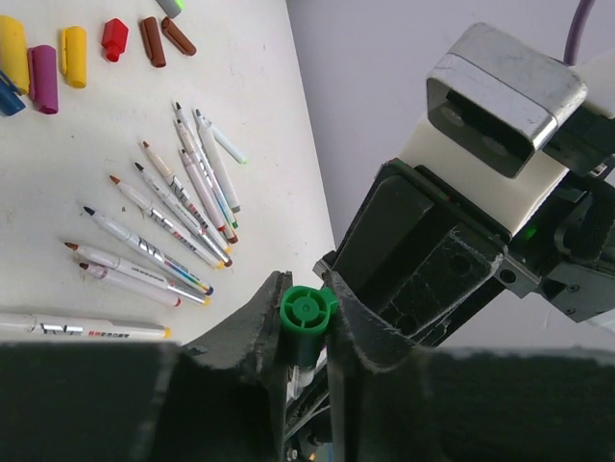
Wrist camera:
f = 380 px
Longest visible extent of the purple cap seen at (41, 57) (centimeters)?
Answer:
4.1
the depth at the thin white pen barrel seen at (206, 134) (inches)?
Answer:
14.9
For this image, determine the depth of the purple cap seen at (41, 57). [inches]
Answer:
8.9
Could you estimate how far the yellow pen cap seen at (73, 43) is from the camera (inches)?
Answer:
9.9
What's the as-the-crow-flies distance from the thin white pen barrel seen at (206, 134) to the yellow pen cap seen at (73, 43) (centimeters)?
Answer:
14.2
